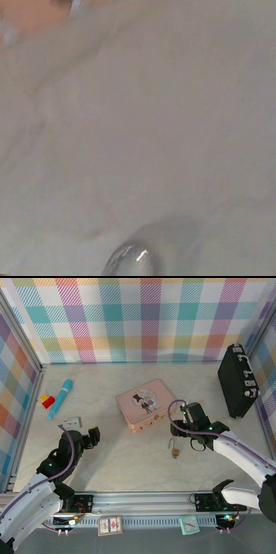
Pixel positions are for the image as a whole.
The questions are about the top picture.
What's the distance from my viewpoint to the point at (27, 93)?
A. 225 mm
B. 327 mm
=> A
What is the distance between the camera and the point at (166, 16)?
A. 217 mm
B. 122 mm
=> A
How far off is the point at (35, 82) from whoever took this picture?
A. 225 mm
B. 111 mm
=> A
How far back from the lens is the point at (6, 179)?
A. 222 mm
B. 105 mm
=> A
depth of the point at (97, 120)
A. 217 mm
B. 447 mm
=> A
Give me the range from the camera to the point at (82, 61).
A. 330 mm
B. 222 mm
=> B
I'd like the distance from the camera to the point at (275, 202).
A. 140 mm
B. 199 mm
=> B
